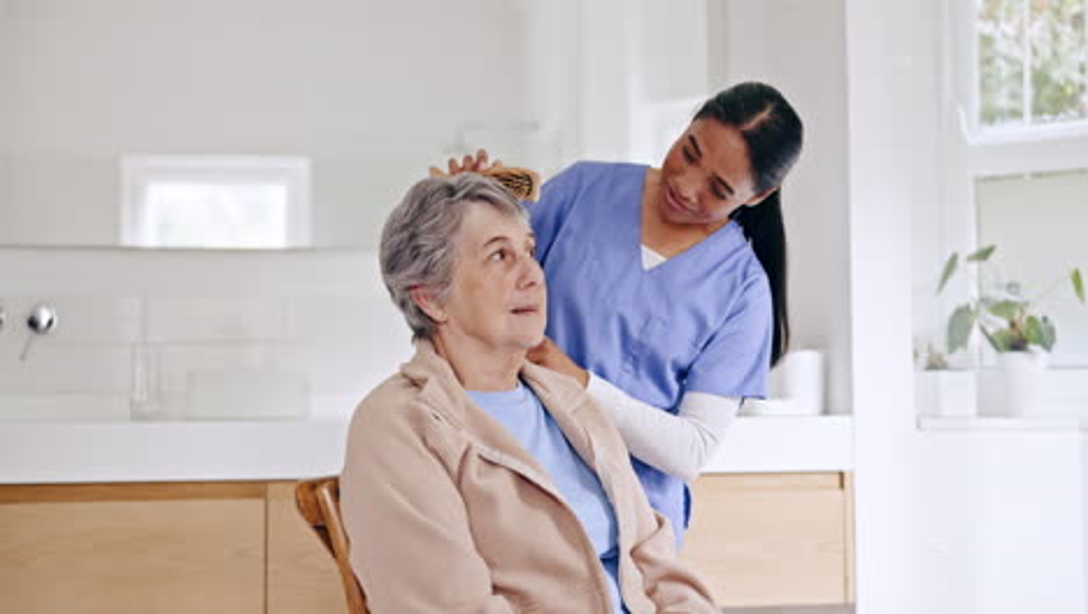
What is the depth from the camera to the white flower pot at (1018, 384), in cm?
246.5
